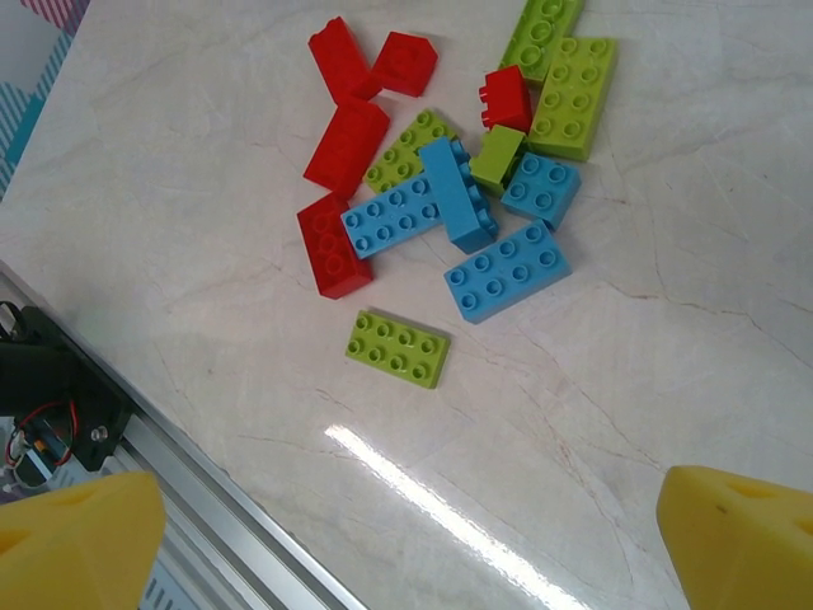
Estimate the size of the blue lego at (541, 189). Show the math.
True size: about 3.5 cm
Opposite edges: (513, 175), (570, 203)
Size in pixels = sqrt((570 - 513)^2 + (203 - 175)^2) = 64 px
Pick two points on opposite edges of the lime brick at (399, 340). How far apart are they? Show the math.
True size: about 3.2 cm
Opposite edges: (389, 372), (406, 323)
Size in pixels = sqrt((406 - 389)^2 + (372 - 323)^2) = 52 px
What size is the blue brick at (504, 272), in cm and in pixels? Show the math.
True size: about 6.3 cm
Opposite edges: (455, 299), (557, 245)
Size in pixels = sqrt((557 - 455)^2 + (299 - 245)^2) = 115 px
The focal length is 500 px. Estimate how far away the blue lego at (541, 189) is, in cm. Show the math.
Depth = focal length * true size / size in pixels = 500 * 3.5 / 64 = 27.3 cm
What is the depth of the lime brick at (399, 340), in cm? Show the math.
Depth = focal length * true size / size in pixels = 500 * 3.2 / 52 = 30.8 cm
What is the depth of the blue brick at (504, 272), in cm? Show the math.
Depth = focal length * true size / size in pixels = 500 * 6.3 / 115 = 27.4 cm
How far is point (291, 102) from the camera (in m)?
0.396
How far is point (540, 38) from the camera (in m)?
0.296
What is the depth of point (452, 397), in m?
0.298
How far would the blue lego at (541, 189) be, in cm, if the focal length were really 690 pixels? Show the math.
Depth = focal length * true size / size in pixels = 690 * 3.5 / 64 = 37.7 cm
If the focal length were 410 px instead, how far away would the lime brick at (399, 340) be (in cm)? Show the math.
Depth = focal length * true size / size in pixels = 410 * 3.2 / 52 = 25.2 cm
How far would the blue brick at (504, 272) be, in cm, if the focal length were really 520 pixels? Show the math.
Depth = focal length * true size / size in pixels = 520 * 6.3 / 115 = 28.5 cm
